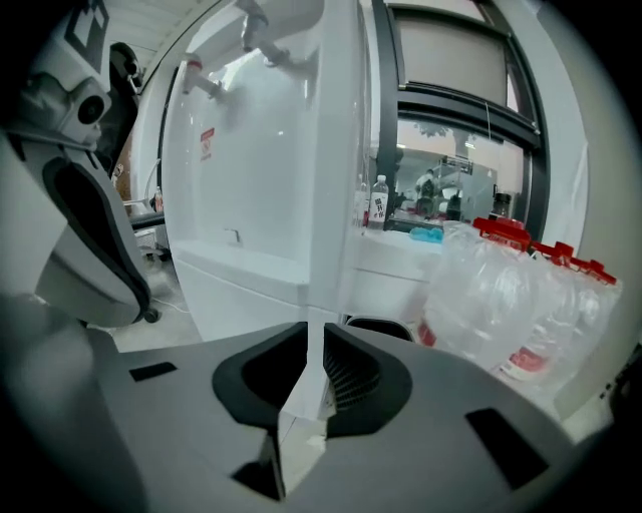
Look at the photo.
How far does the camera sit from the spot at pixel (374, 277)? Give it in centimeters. ~45.5 centimeters.
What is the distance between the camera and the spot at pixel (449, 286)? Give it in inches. ~10.1 inches.
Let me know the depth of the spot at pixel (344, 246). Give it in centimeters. ~10.4 centimeters.
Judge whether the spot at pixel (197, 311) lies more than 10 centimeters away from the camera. Yes.
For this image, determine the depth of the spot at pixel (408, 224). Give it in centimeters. ~62.4 centimeters.
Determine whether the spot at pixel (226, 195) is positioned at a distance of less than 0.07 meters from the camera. No.
